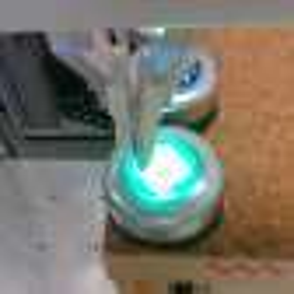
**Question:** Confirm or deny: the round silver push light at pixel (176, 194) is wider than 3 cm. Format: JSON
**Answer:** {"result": true}

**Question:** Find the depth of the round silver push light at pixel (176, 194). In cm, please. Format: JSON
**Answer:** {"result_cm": 19.1}

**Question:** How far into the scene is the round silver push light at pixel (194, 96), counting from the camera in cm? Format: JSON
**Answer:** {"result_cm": 23.7}

